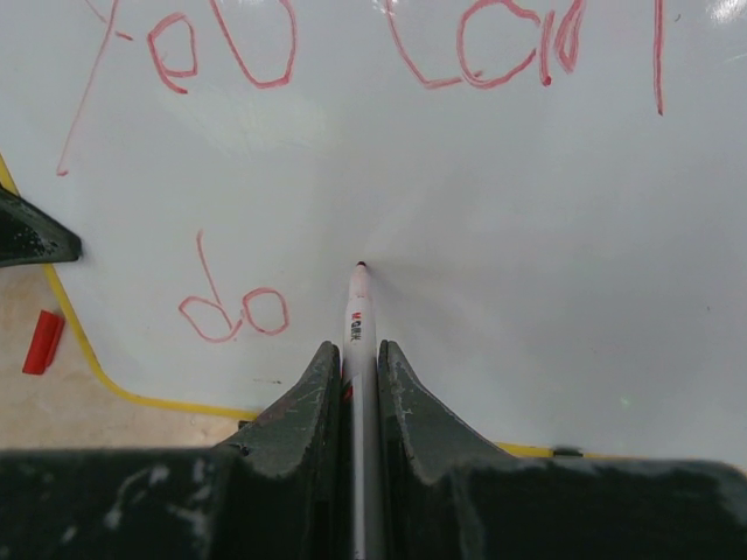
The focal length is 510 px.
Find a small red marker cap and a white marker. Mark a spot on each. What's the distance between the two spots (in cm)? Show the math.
Small red marker cap: pixel (46, 337), depth ≈ 32.7 cm
White marker: pixel (358, 373), depth ≈ 12.9 cm
Offset across the image ≈ 21.3 cm
Depth offset = 32.7 - 12.9 = 19.8 cm
Total distance = √(offset across the image² + depth offset²) = √(21.3² + 19.8²) = 29.1 cm
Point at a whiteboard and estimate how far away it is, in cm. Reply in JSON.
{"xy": [583, 166], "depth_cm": 16.9}
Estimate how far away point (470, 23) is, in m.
0.15
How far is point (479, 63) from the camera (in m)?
0.16
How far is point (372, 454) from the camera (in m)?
0.10
